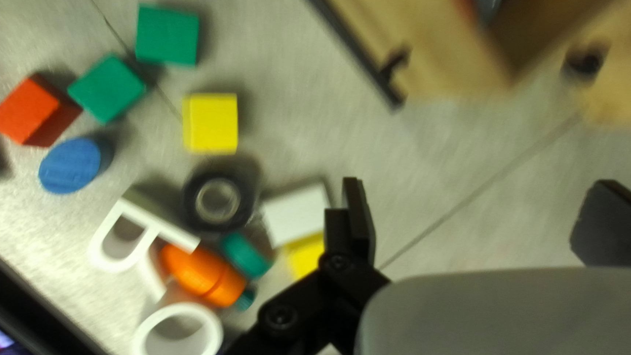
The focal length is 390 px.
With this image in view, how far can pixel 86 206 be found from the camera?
29.9cm

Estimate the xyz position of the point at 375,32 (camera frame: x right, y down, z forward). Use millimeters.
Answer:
(40, -98, 267)

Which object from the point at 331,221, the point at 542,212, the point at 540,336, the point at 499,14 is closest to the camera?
the point at 540,336

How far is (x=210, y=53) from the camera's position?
0.305 m

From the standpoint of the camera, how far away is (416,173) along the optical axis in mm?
372

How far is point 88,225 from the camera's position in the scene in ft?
0.991

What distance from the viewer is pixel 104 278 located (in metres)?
0.312

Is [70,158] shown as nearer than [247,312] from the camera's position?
Yes

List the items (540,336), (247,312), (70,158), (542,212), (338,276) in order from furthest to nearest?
1. (542,212)
2. (247,312)
3. (70,158)
4. (338,276)
5. (540,336)

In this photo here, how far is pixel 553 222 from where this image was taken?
42.8 cm

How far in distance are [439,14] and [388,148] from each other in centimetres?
16.3

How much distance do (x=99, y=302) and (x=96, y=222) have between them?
0.068 m

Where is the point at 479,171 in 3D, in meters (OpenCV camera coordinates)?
(0.161, -0.006, 0.390)

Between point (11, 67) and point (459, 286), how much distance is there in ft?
1.073

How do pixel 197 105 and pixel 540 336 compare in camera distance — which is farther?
pixel 197 105

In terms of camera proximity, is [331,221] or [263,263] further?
[263,263]

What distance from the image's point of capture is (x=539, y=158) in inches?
16.01

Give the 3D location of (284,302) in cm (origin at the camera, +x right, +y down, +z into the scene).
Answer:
(-0.8, 3.2, 10.0)

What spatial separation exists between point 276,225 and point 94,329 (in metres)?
0.174

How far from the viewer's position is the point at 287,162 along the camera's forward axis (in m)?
0.337

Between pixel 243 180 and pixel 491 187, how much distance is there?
0.252 meters

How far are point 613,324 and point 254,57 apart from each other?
291mm

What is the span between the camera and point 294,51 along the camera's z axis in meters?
0.322
